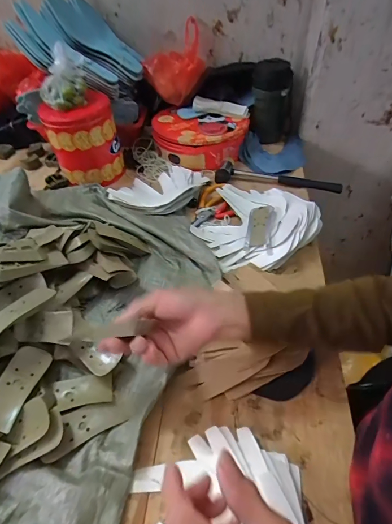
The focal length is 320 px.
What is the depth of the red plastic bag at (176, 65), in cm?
81.6
